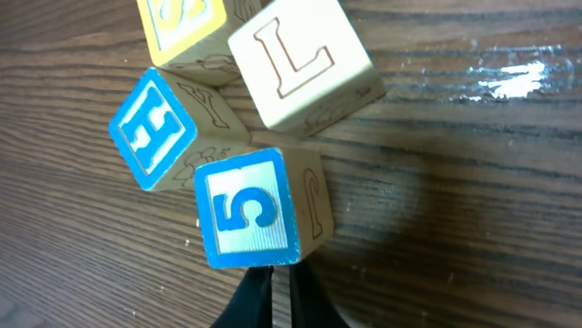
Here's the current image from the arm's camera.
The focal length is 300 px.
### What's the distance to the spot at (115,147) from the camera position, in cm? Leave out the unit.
14.8

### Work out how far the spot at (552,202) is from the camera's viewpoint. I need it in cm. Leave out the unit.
7.7

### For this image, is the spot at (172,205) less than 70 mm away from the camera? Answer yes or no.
no

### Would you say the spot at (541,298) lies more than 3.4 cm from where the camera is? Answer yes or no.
yes

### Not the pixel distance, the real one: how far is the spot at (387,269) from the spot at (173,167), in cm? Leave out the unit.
7.5

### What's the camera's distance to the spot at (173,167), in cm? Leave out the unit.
9.3

